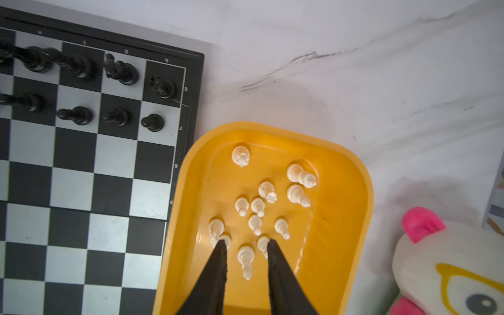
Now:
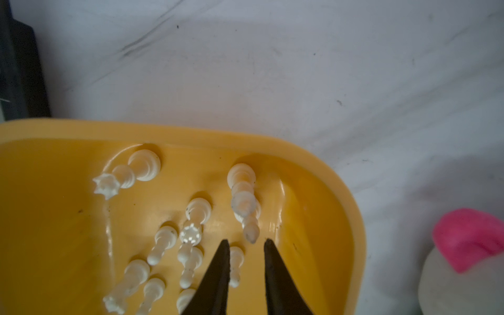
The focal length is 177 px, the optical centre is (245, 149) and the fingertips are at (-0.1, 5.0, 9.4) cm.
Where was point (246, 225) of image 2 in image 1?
[303, 197]
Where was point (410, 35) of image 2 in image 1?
[393, 108]
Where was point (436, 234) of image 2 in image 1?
[403, 221]
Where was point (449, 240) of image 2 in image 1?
[410, 224]
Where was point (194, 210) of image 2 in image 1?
[267, 187]
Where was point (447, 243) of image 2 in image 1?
[409, 226]
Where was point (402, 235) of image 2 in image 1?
[383, 226]
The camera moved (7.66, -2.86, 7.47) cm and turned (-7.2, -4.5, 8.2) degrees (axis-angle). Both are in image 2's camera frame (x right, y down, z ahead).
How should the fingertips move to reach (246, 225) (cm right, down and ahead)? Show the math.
In image 1: (303, 197)
Lens distortion: small
With the camera's turn undone = (303, 197) rotated by (7.2, 4.5, -8.2) degrees = (322, 165)
Disparity in x = 322 - 246 = 76 px
Pixels from centre = 322 - 245 = 77 px
Depth = (focal length * move right - pixels from centre * move ahead) / disparity = (177 * 7.66 - 77 * 7.47) / 76 = (1355.82 - 575.19) / 76 = 780.63 / 76 = 10.3 cm
Right of the camera ~ 0.0 cm
Down from the camera ~ 4.2 cm
Offset = (right, down, depth) - fingertips = (0.0, 4.2, 10.3) - (-0.1, 5.0, 9.4) = (0.1, -0.8, 0.9) cm
Would closing now pinch that exact spot? maybe
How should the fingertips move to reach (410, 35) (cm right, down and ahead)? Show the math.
In image 1: (393, 108)
Lens distortion: small, but non-square pixels can throw off triangulation
Estimated depth ~ 11.5 cm
Right of the camera ~ 10.8 cm
Down from the camera ~ -7.0 cm
Offset = (right, down, depth) - fingertips = (10.8, -7.0, 11.5) - (-0.1, 5.0, 9.4) = (10.9, -12.0, 2.1) cm
Would closing now pinch that exact spot? no
